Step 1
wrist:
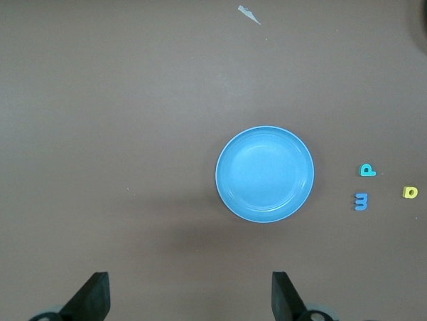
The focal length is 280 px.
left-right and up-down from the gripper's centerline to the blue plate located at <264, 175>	Right: 4.9 in / up: 1.0 in.
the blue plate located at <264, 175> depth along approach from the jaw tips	16.1 in.
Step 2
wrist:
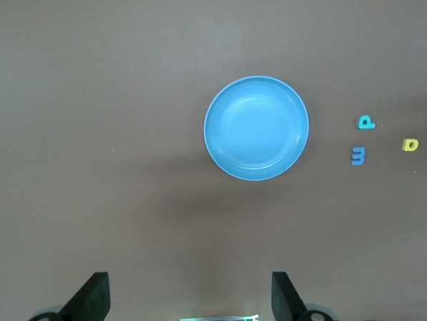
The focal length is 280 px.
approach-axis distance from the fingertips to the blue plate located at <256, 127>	15.0 in.
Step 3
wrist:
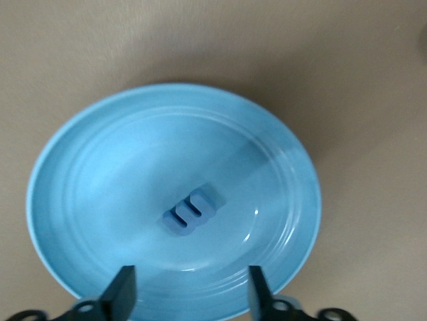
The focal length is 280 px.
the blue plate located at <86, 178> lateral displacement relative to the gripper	Left: 2.8 in.
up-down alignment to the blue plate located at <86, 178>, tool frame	Up: 2.2 in.
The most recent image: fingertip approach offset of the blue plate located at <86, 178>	1.0 in.
